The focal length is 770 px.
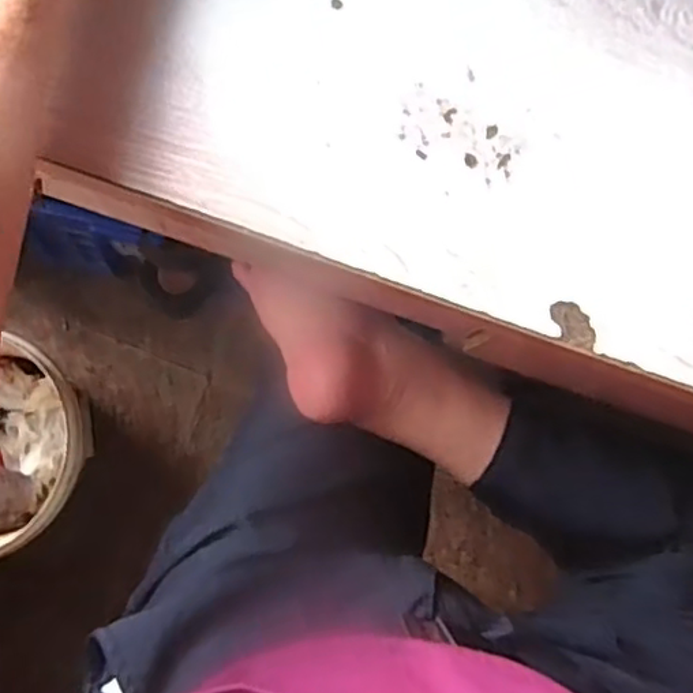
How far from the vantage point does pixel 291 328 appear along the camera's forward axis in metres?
0.588

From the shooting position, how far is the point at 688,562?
0.597 metres

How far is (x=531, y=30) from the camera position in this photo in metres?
0.429

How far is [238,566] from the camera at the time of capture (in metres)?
0.519

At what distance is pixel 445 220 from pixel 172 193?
141 mm

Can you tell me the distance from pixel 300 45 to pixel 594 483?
1.283 ft

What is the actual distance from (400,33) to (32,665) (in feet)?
3.540

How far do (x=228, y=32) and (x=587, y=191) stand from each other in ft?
0.681

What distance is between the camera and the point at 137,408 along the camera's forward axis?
1116mm

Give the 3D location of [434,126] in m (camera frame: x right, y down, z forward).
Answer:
(0.044, -0.118, 0.414)

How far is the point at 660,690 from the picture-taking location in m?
0.565

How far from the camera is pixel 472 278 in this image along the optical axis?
15.96 inches

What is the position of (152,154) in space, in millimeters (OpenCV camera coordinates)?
(-102, -101, 385)

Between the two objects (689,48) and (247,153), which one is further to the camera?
(689,48)

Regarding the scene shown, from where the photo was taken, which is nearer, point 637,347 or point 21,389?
point 637,347

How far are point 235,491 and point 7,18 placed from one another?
373 mm

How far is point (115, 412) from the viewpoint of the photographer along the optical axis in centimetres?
110.7

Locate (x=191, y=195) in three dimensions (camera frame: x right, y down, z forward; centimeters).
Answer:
(-8.1, -7.8, 38.4)

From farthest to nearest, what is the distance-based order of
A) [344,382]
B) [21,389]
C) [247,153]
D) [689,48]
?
[21,389] → [344,382] → [689,48] → [247,153]

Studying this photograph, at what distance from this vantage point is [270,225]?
39.0cm

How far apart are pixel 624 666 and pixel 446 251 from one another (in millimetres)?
331

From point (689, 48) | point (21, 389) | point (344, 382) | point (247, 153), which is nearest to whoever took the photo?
point (247, 153)

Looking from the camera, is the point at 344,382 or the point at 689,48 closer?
the point at 689,48
